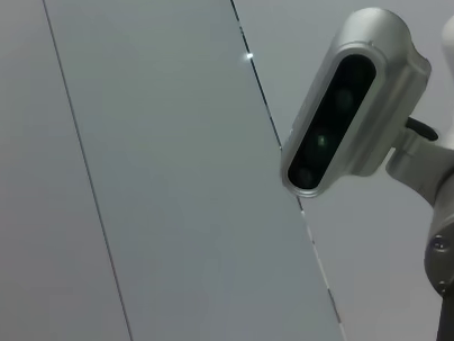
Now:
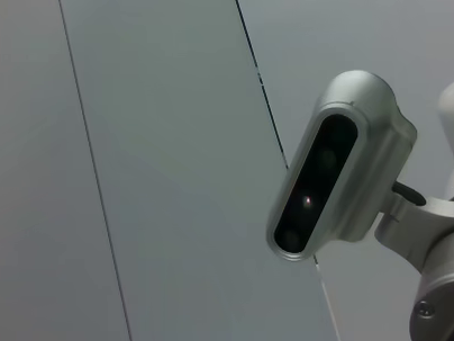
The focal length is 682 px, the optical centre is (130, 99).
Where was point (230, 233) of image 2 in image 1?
[217, 190]
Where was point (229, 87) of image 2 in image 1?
[211, 42]
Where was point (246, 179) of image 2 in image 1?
[231, 135]
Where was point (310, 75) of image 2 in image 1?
[293, 27]
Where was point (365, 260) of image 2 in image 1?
[353, 211]
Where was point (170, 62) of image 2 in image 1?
[149, 18]
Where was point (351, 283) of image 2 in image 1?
[339, 234]
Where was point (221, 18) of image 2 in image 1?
out of view
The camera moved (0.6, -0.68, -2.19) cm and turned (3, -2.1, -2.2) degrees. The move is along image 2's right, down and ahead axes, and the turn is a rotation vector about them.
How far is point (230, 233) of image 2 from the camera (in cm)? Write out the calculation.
In image 1: (217, 190)
Lens distortion: small
With the camera's turn undone = (217, 190) rotated by (-3, 2.1, 2.2) degrees = (239, 231)
Parallax in x = 239 - 230 = 9 px, too small to triangulate
Depth by eye: about 74.2 cm
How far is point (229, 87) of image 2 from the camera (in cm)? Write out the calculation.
In image 1: (211, 42)
Lens distortion: small
With the camera's turn undone = (211, 42) rotated by (-3, 2.1, 2.2) degrees = (238, 81)
Parallax in x = 238 - 229 = 9 px, too small to triangulate
Depth by eye: about 77.3 cm
